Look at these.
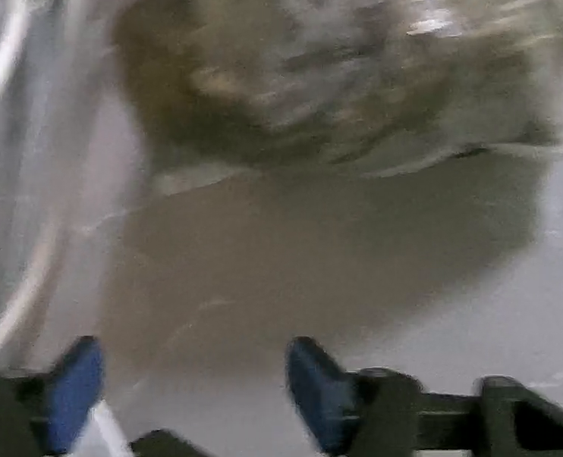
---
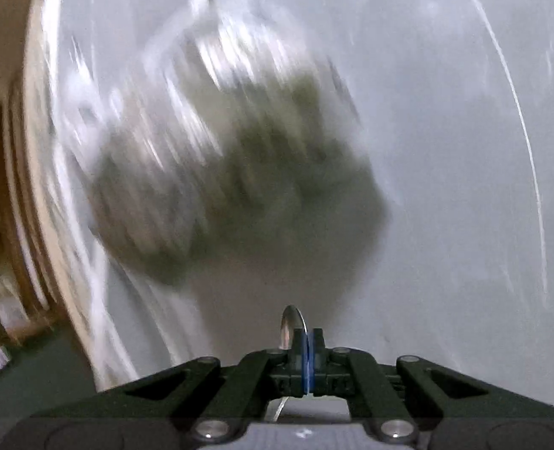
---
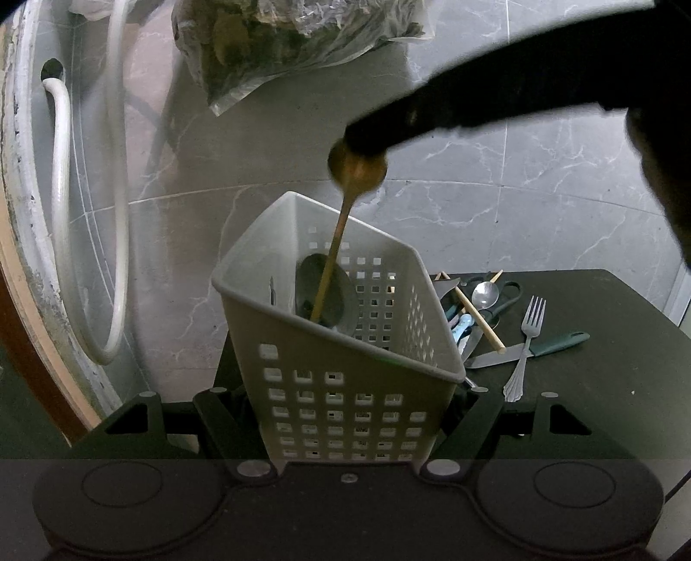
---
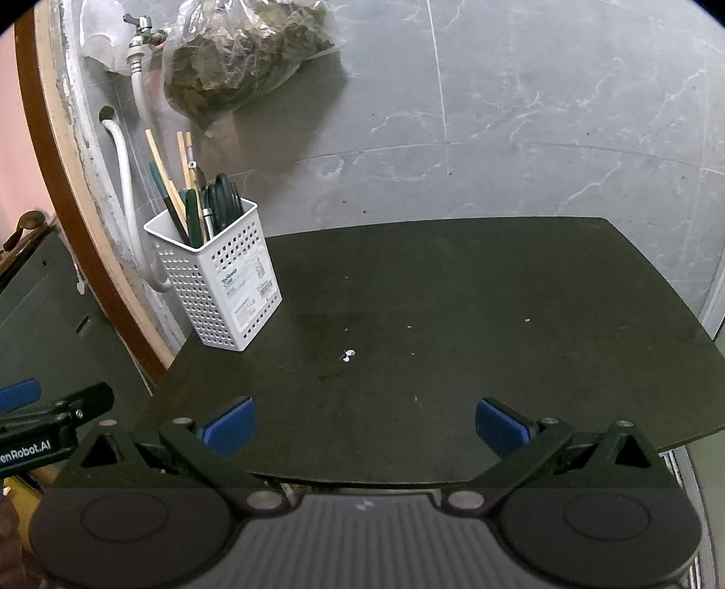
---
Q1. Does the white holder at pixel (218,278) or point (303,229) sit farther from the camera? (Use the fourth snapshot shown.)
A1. point (303,229)

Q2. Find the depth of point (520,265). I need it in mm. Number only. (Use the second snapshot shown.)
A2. 224

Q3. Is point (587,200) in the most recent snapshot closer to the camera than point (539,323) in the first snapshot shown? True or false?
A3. false

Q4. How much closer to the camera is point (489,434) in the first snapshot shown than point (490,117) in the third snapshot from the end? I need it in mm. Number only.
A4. 137

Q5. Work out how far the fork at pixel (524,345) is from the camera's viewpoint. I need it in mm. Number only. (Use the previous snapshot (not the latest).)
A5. 327

